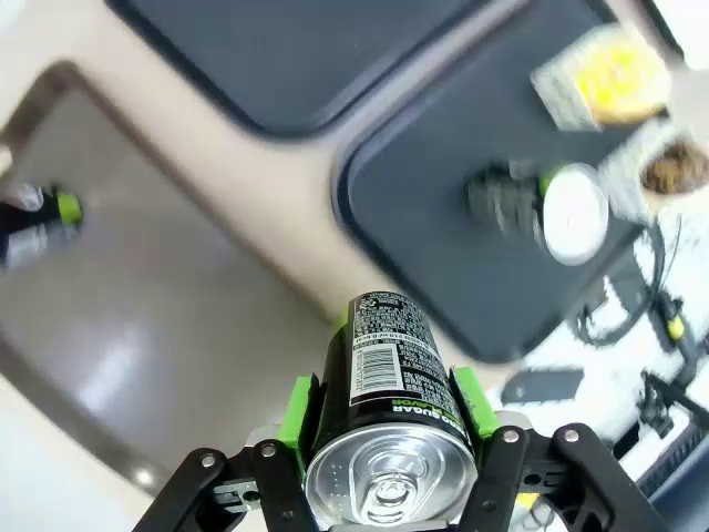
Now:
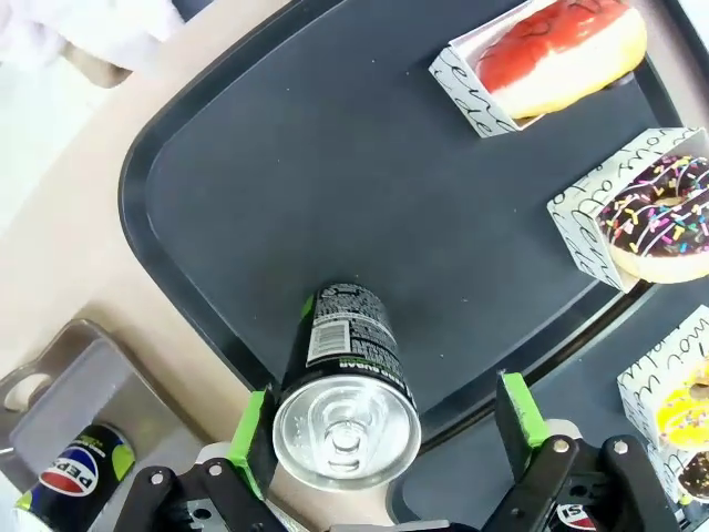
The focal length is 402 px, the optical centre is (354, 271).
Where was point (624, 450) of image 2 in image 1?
on the gripper
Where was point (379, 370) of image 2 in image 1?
moved
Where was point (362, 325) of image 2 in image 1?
moved
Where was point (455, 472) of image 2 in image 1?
[397, 167]
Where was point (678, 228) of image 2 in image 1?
out of view
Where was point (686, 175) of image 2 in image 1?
out of view
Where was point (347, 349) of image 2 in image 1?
moved
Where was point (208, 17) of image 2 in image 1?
out of view
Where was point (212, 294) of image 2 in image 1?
[163, 18]
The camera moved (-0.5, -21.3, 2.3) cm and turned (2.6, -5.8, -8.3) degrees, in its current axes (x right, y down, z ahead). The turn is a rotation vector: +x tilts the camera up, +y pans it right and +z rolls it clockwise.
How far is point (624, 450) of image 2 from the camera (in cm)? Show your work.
Match in image 1: it moves with the camera, so can't triangulate
Depth ≈ 7.8 cm
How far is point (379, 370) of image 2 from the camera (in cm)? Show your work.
Match in image 1: it moved, so can't triangulate
Depth ≈ 12.6 cm
